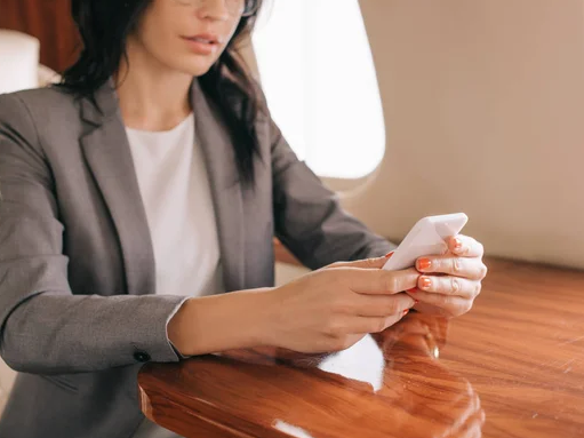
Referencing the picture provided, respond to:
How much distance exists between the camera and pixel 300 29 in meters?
2.02

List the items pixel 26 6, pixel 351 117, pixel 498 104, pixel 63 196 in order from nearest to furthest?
1. pixel 63 196
2. pixel 498 104
3. pixel 351 117
4. pixel 26 6

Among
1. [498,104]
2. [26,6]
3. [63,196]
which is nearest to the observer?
[63,196]

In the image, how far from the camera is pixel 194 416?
78 centimetres

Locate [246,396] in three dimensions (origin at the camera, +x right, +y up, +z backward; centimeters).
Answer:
(-5, -20, -78)

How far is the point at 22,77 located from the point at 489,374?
1.47 metres

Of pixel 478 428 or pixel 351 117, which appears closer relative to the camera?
pixel 478 428

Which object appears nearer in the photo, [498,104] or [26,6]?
[498,104]

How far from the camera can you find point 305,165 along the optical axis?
1491 mm

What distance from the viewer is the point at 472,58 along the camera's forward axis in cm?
143

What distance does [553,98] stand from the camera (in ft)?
4.38

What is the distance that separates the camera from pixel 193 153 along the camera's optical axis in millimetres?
1384

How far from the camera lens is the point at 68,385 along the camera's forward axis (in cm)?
116

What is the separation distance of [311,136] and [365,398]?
1386mm

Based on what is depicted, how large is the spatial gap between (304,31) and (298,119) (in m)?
0.27

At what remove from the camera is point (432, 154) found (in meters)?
1.59

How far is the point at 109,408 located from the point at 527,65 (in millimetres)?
990

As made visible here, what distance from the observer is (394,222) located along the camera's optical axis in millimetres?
1721

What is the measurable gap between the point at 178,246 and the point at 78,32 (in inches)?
18.2

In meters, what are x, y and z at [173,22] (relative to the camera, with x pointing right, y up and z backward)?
(-0.21, 0.34, -1.21)

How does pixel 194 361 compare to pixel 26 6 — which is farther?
pixel 26 6

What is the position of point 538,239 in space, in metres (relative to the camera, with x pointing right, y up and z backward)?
(0.51, -0.04, -1.45)

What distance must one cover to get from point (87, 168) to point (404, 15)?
0.76 metres
